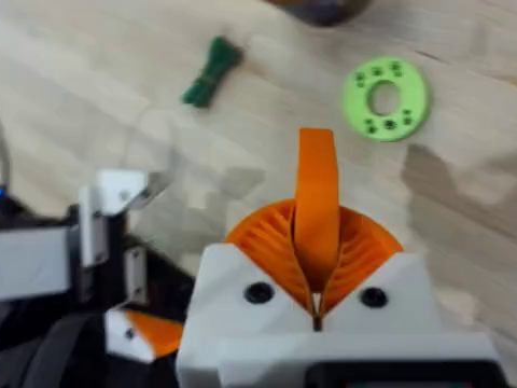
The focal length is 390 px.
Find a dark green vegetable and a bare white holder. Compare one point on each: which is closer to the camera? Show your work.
Dark green vegetable: pixel (208, 73), depth ≈ 48.7 cm
Bare white holder: pixel (120, 194), depth ≈ 34.0 cm
Comparison: 34.0 < 48.7
Answer: bare white holder
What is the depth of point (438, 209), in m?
0.416
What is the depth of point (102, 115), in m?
0.586
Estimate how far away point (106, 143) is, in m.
0.586
